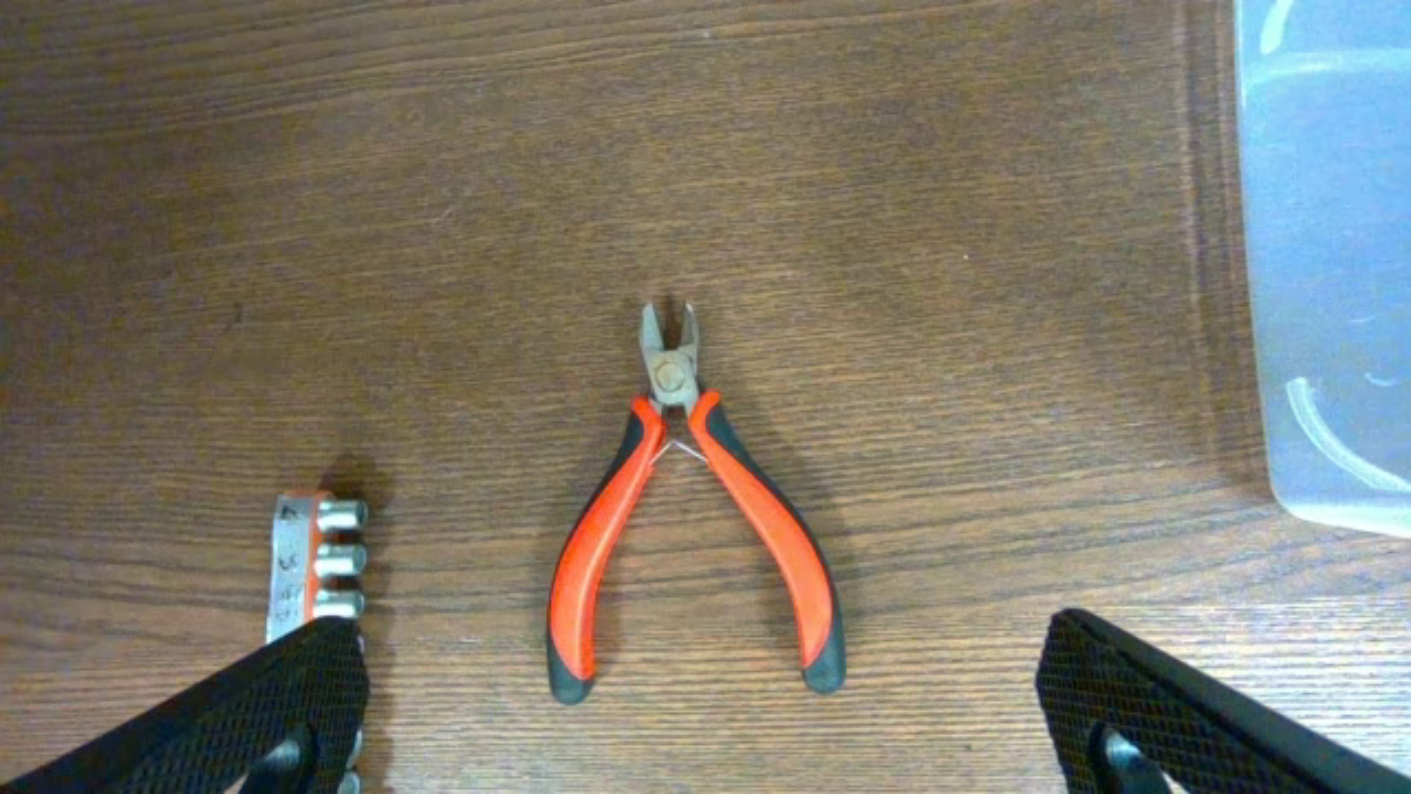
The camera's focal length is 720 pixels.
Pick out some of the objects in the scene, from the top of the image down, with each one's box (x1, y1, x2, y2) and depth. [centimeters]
clear plastic bin: [1237, 0, 1411, 536], 19.0 cm
red wire cutter pliers: [547, 304, 847, 704], 18.6 cm

